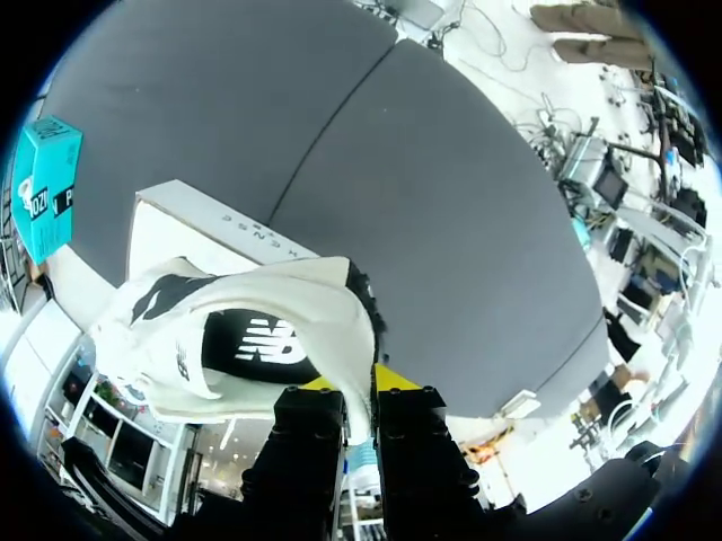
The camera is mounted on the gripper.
When you look at this picture and think about how far things are from the camera, which would you say is nearer, the surface at [465, 201] or the surface at [454, 327]? Use a full sentence. From the camera's viewpoint, the closer of the surface at [465, 201] and the surface at [454, 327] is the surface at [465, 201].
Along the viewing direction, how far away is the surface at [359, 466]? Use a full sentence. The surface at [359, 466] lies at roughly 1603 millimetres from the camera.
Depth estimate for the surface at [269, 214], please. Use a full sentence. Seen from the camera, the surface at [269, 214] lies at a depth of 325 millimetres.
